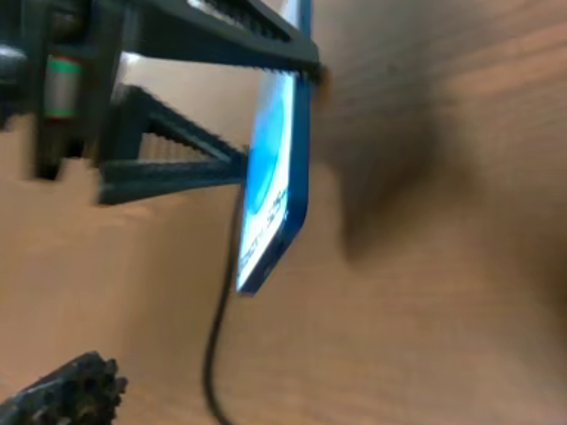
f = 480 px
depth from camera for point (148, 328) Estimated at 39.5 centimetres.
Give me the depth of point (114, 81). Maybe 16.6 centimetres.
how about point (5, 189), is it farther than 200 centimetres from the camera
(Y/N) N
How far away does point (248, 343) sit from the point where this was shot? About 29.0 centimetres.
